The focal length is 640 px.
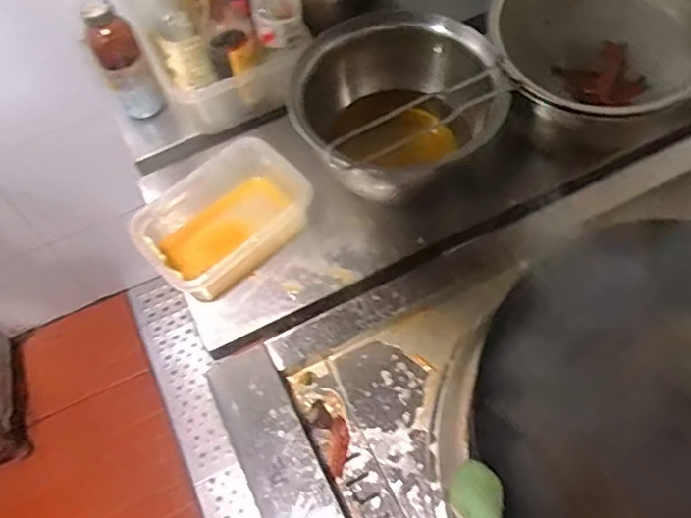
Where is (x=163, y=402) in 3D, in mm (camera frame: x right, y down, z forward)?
(-462, 365, 1623)

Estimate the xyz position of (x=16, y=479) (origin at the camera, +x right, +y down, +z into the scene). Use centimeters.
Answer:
(-79.1, 52.9, 154.2)

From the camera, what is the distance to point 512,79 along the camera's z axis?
779mm

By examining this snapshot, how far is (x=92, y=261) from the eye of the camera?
162.0 cm

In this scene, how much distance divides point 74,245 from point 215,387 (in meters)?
0.960

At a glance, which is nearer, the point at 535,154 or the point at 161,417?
the point at 535,154

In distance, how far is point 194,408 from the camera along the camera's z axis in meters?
1.600

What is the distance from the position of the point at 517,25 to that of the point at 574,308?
466 mm

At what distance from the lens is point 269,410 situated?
2.406 feet

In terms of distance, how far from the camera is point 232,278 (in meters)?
0.794

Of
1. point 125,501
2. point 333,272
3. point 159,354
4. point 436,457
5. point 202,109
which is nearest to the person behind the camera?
point 436,457

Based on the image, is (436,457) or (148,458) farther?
(148,458)

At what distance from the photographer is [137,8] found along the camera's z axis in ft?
2.746

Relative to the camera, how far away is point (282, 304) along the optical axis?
0.804 metres

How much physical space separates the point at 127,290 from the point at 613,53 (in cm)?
136.3

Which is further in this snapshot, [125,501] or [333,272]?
[125,501]

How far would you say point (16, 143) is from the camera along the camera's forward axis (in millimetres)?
1342

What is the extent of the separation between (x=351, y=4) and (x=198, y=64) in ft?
0.920

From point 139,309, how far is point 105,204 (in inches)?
12.61

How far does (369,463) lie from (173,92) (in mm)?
573

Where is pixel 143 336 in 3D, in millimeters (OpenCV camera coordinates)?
(-529, 202, 1678)

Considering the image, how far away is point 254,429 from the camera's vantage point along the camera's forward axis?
2.377ft

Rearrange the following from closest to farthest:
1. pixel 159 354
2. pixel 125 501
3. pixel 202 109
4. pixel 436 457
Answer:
pixel 436 457 < pixel 202 109 < pixel 125 501 < pixel 159 354
